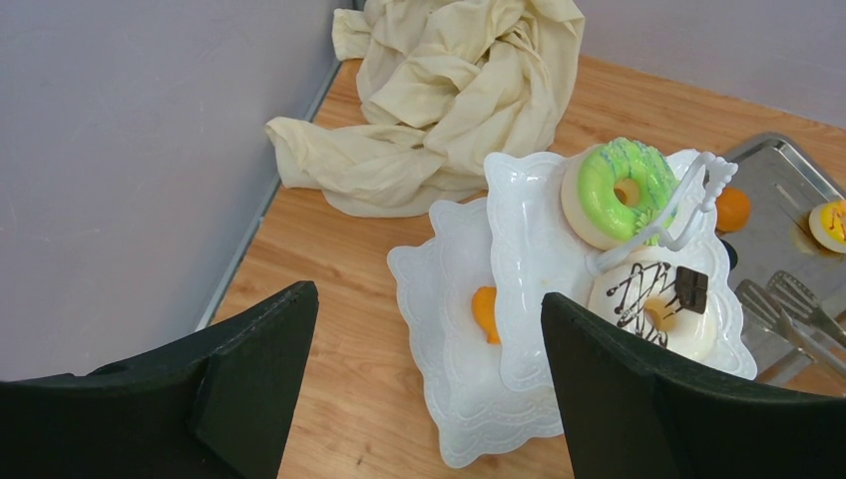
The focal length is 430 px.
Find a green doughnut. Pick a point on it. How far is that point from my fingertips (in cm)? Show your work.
Where the fingertips would meet: pixel (428, 297), depth ≈ 14.9 cm
Green doughnut: pixel (627, 164), depth ≈ 24.8 cm
Ahead = object depth - fingertip depth = 24.8 - 14.9 = 9.9 cm
Right of the fingertips ≈ 11.4 cm
Down from the fingertips ≈ -6.5 cm
Total distance = √(ahead² + right² + down²) = √(9.9² + 11.4² + (-6.5)²) = 16.4 cm
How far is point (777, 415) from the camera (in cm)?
4.8
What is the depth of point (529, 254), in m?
0.262
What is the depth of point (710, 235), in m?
0.261
